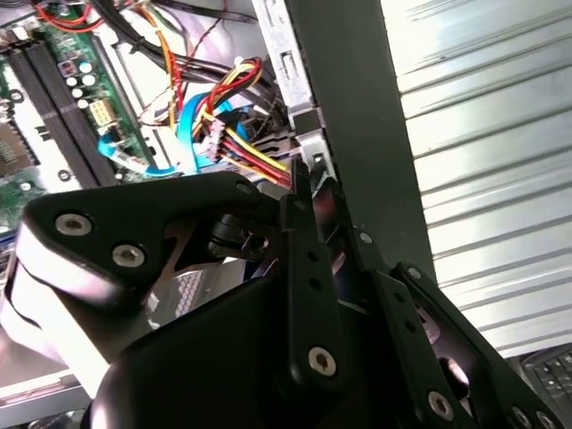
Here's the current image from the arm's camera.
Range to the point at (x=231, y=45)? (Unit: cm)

roughly 30 cm

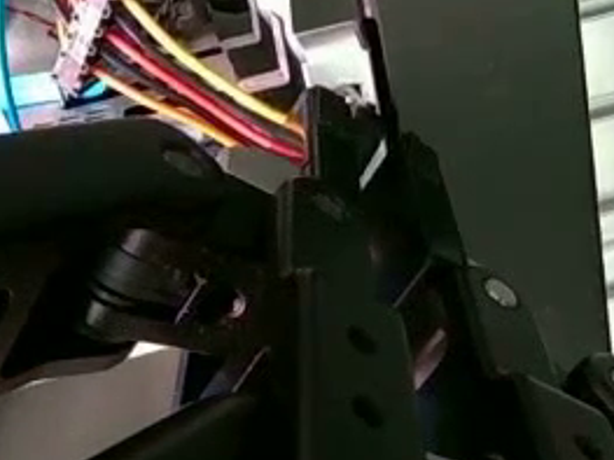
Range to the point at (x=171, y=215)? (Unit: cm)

roughly 11 cm

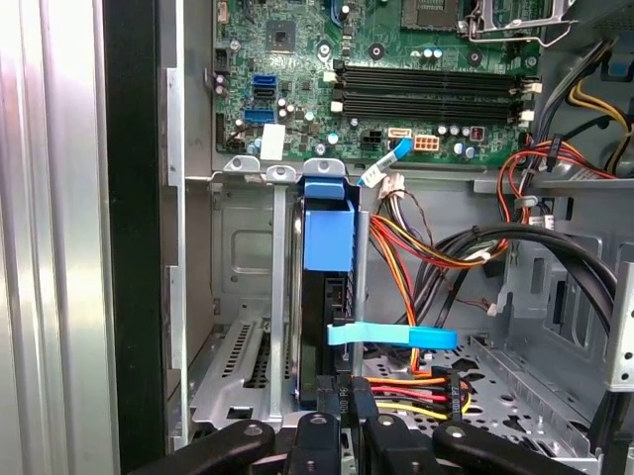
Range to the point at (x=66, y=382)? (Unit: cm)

roughly 35 cm

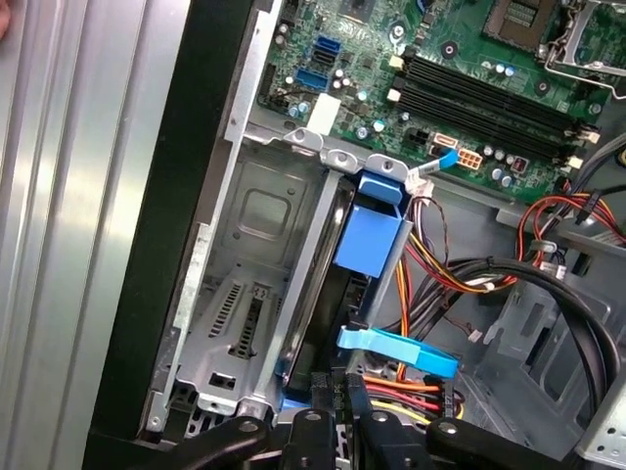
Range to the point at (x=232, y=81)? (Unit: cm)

roughly 13 cm

